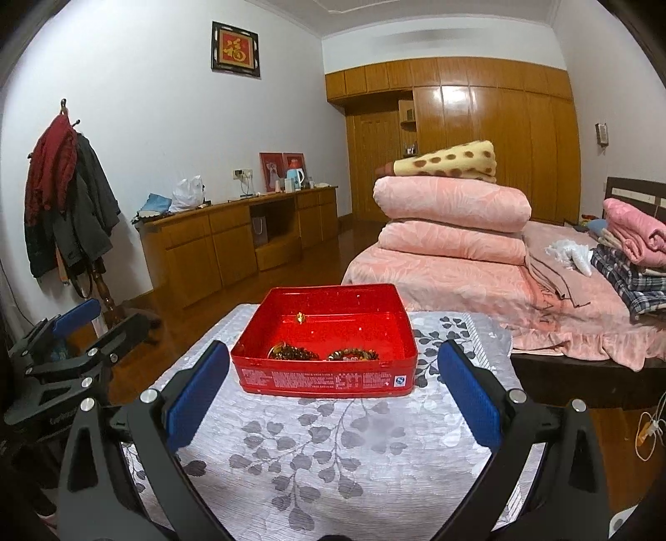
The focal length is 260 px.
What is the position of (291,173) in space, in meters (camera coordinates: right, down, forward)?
(-0.425, -0.992, 2.388)

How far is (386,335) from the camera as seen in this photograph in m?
0.449

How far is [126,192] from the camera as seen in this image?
133.0cm

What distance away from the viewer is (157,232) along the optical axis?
130.5cm

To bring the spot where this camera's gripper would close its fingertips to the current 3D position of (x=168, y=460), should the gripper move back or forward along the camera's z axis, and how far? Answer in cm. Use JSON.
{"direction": "back", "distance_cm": 8.8}

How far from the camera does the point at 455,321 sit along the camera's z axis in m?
0.455

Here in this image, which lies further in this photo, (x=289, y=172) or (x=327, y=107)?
(x=327, y=107)

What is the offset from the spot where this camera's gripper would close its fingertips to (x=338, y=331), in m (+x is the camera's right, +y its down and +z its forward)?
(0.007, 0.072, 0.342)

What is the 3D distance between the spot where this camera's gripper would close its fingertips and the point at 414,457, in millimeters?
206

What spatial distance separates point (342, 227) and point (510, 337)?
3232 mm

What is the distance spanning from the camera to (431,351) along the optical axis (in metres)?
0.388

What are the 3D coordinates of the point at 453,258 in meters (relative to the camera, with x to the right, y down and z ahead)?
(0.466, -0.057, 0.926)

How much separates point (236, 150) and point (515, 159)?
3171mm

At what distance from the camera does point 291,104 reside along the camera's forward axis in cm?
264.8

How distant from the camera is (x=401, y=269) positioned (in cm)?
89.0

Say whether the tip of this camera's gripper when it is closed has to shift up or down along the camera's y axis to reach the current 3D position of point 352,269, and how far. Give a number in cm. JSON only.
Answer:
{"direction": "up", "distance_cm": 4.9}

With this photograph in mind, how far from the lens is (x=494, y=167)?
832mm

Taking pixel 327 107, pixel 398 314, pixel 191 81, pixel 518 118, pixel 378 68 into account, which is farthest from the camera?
pixel 327 107

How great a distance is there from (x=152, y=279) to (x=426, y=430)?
2032 mm

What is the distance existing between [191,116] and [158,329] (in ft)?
5.699

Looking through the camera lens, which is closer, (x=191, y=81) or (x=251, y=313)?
(x=251, y=313)

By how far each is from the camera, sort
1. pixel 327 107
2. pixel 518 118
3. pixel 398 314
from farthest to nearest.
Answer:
pixel 327 107 > pixel 518 118 > pixel 398 314

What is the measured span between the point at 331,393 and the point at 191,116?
7.684ft

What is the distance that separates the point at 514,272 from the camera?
0.766 meters

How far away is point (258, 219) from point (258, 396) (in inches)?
74.04

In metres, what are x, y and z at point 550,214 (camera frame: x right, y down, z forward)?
(2.689, -0.736, 2.273)

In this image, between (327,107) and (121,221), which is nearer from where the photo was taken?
(121,221)
